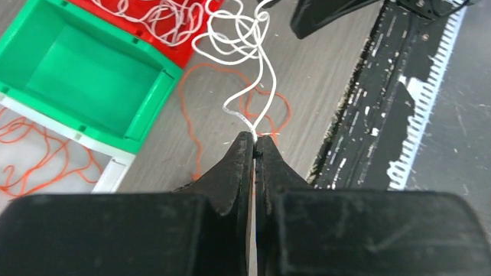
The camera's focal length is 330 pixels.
If this photo were mirrored side-to-side, on which side of centre would the white plastic bin at (x=13, y=156) be: left or right?
right
Were the photo reflected across its horizontal midline, where would the green plastic bin at (x=65, y=63) end up, left or right?
left
If arms enter from the left and right edges of the photo and the nearer arm always does the grasp, should the right arm take the white plastic bin at (x=13, y=156)?
no
